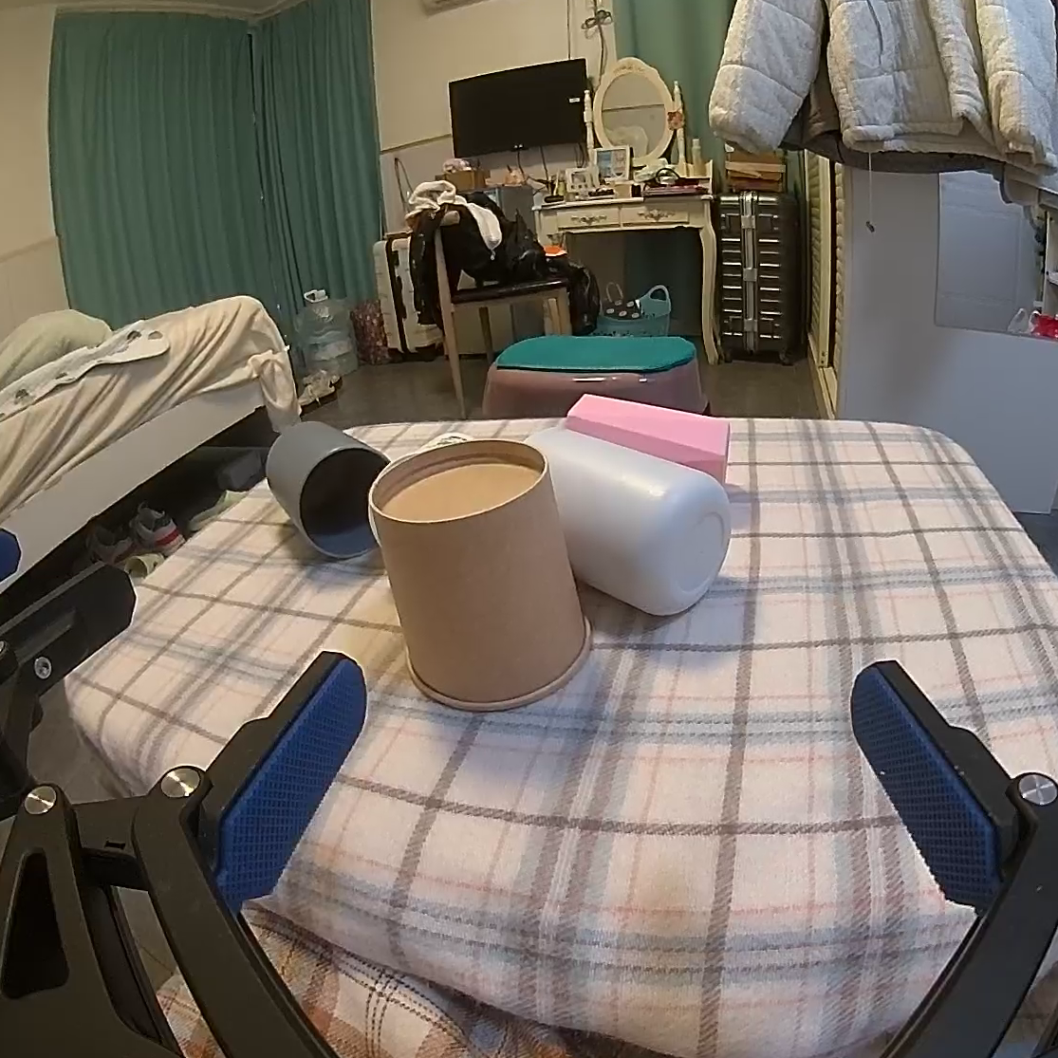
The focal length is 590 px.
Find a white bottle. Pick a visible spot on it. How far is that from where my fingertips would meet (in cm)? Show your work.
Where the fingertips would meet: at (615, 652), depth ≈ 12.9 cm
White bottle: at (645, 524), depth ≈ 24.0 cm
Forward = object depth - fingertip depth = 24.0 - 12.9 = 11.1 cm
Right of the fingertips ≈ 1.3 cm
Down from the fingertips ≈ -2.3 cm
Distance = √(forward² + right² + down²) = √(11.1² + 1.3² + (-2.3)²) = 11.4 cm
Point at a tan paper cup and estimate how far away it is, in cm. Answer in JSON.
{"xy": [466, 519], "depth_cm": 19.5}
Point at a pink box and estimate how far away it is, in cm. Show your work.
Position in the image: (682, 438)
Opposite edges: (579, 400), (727, 452)
Apparent size = √((727 - 579)² + (452 - 400)²) = 157 px
Physical size ≈ 9.8 cm
Distance = focal length × physical size / apparent size = 590 × 9.8 / 157 = 36.8 cm
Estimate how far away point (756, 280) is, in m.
2.196
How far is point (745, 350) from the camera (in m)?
2.394
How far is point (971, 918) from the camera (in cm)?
12.0
